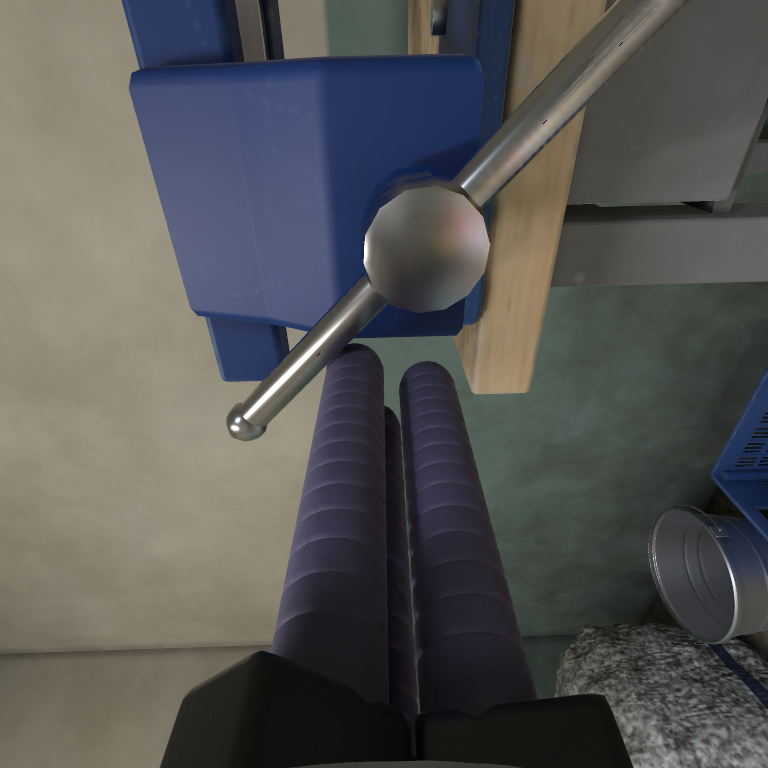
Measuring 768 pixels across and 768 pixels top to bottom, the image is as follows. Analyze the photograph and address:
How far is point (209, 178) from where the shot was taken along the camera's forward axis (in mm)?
130

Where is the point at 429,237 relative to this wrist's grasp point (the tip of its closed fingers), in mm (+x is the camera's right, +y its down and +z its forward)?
(9, -31, -47)

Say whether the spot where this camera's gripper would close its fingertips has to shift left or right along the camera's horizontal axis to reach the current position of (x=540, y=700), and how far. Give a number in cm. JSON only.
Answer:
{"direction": "right", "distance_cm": 1.9}

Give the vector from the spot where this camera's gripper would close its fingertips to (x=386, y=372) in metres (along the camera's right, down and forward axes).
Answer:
(0.005, -0.026, 0.855)

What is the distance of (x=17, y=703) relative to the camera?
1495mm

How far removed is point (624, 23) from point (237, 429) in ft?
0.424

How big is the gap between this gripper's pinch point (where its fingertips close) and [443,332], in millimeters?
25

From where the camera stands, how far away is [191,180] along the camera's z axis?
0.132m

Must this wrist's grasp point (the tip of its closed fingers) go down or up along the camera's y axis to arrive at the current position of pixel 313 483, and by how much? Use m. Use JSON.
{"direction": "down", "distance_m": 0.019}

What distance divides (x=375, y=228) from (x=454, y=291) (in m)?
0.023

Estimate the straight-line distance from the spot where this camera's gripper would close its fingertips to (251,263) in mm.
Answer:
58

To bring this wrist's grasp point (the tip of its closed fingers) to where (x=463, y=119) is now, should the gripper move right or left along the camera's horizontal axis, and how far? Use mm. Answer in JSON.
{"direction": "right", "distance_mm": 19}

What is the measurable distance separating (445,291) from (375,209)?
24 millimetres

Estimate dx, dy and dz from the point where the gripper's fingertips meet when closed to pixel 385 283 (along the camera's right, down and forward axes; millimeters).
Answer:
(0, -22, -41)

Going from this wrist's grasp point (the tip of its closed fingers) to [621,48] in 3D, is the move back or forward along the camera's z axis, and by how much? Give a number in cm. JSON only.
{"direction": "back", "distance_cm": 5.8}

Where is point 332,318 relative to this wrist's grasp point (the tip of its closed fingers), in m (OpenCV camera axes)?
(-0.014, -0.017, -0.027)

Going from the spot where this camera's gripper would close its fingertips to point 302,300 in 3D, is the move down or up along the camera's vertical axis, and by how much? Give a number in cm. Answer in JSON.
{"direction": "up", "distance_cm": 2.6}

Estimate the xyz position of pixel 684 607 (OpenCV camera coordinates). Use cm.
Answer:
(72.2, 53.7, 104.8)

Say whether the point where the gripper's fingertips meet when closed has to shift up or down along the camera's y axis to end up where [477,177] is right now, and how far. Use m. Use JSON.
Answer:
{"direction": "up", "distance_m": 0.044}

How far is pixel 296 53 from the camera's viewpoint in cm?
67.5
